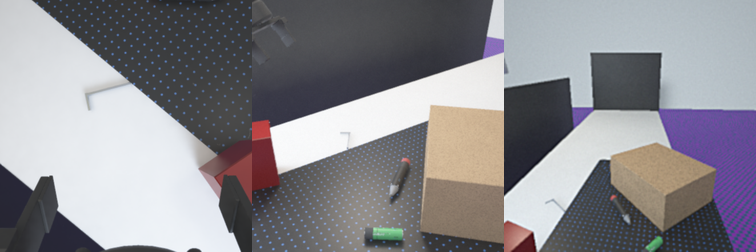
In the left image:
Tell me whether the jaws would still fall short of the hex key @ (103, 91) once pushed 0.29 m along their axis.
(a) No
(b) Yes
a
Is the hex key @ (103, 91) on the gripper's line, within 0.02 m?
(a) Yes
(b) No
b
